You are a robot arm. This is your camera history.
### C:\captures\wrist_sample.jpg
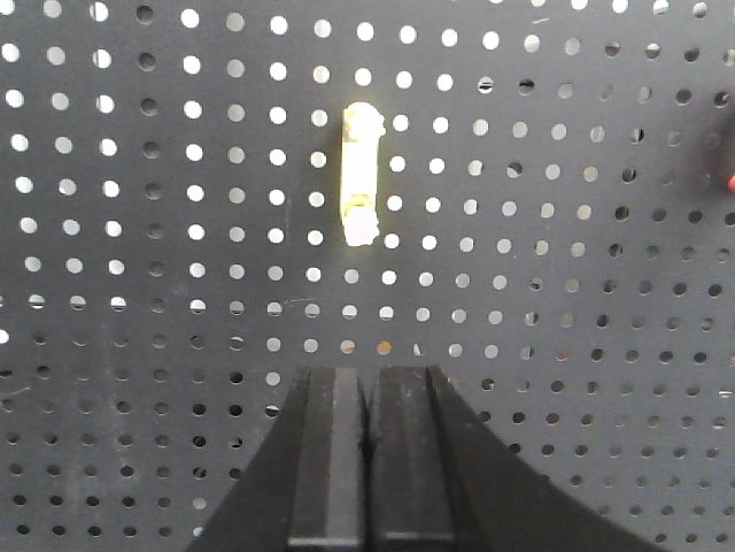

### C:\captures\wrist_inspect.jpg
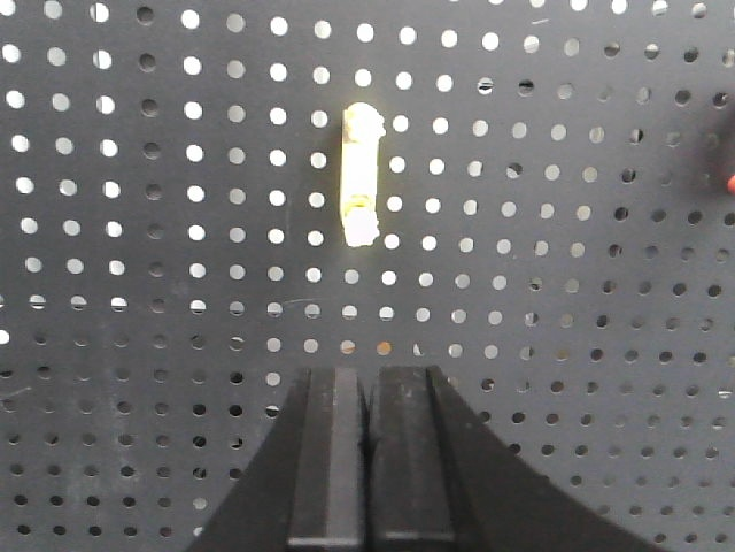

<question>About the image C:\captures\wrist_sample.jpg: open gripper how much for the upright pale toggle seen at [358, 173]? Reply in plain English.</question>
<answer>Measured across, the upright pale toggle seen at [358, 173] comes to 0.014 m.</answer>
